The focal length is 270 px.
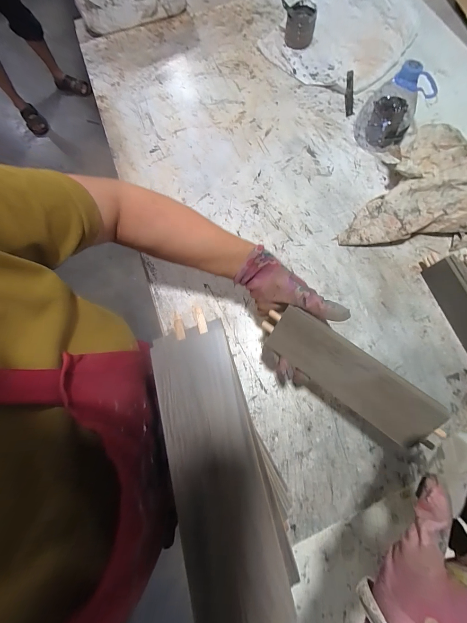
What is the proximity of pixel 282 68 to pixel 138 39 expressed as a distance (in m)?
0.398

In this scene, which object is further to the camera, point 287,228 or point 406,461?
point 287,228

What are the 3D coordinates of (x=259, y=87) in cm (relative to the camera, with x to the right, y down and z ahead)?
(6.1, -51.6, 55.8)

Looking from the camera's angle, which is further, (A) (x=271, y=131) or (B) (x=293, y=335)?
(A) (x=271, y=131)

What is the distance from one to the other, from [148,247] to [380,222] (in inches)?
14.60

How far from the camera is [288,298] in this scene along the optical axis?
1.081ft

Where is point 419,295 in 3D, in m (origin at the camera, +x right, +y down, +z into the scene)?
(0.311, -0.031, 0.428)

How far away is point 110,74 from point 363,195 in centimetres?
66.2

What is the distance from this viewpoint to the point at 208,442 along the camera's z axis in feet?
0.751

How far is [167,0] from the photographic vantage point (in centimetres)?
63.1

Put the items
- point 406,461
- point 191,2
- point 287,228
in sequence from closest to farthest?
point 406,461 → point 287,228 → point 191,2

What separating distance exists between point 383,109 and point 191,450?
0.599m

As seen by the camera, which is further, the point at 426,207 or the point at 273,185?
the point at 273,185

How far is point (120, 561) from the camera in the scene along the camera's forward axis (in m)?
0.192

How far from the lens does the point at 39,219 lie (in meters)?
0.223

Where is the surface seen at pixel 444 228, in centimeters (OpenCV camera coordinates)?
(35.8, -14.3, 41.8)

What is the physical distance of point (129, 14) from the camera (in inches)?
24.69

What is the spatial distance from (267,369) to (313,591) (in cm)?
27.5

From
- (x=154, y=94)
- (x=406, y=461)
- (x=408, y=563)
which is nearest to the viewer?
(x=408, y=563)

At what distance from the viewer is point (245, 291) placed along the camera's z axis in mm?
460

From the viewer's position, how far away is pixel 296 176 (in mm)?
498

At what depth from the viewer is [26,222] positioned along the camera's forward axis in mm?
214

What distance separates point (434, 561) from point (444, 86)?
0.781 metres
